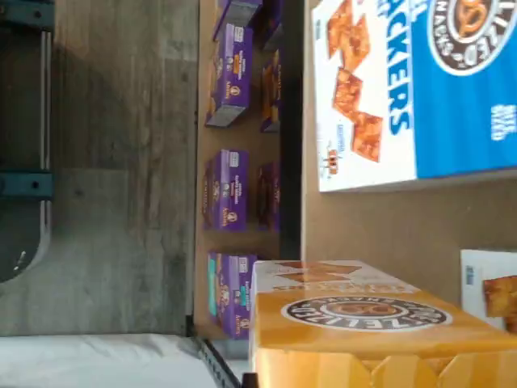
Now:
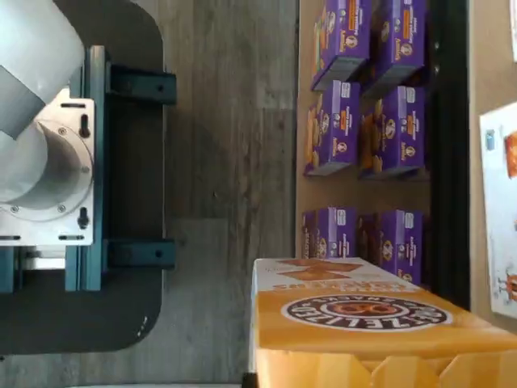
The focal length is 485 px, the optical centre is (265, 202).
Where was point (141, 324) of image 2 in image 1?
[18, 260]
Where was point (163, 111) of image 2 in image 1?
[42, 39]
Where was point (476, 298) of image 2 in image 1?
[305, 182]
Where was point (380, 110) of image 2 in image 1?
[276, 60]
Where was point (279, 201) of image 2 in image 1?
[182, 153]
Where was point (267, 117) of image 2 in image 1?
[170, 68]
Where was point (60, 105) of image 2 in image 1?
out of view
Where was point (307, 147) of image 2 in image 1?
[207, 96]
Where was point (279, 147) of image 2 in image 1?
[182, 99]
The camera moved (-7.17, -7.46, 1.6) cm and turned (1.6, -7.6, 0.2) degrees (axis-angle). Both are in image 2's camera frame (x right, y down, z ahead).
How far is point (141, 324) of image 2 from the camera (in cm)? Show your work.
Same point in image 1: (18, 260)
Lens distortion: small
Without the rotation = (18, 260) rotated by (-1.6, 7.6, -0.2) degrees = (94, 271)
Parallax in y = 271 - 324 = -53 px
Pixels from centre = 271 - 202 = 69 px
Depth = (focal length * move down - pixels from centre * move ahead) / parallax = (485 * (-7.46) - 69 * 1.6) / (-53) = (-3618.1 - 110.4) / (-53) = -3728.5 / (-53) = 70.3 cm
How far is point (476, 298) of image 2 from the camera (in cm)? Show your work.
Same point in image 1: (305, 182)
Lens distortion: small
Without the rotation = (305, 182) rotated by (-1.6, 7.6, -0.2) degrees = (371, 195)
Parallax in x = 371 - 476 = -105 px
Pixels from centre = 371 - 265 = 106 px
Depth = (focal length * move right - pixels from centre * move ahead) / parallax = (485 * (-7.17) - 106 * 1.6) / (-105) = (-3477.45 - 169.6) / (-105) = -3647.05 / (-105) = 34.7 cm
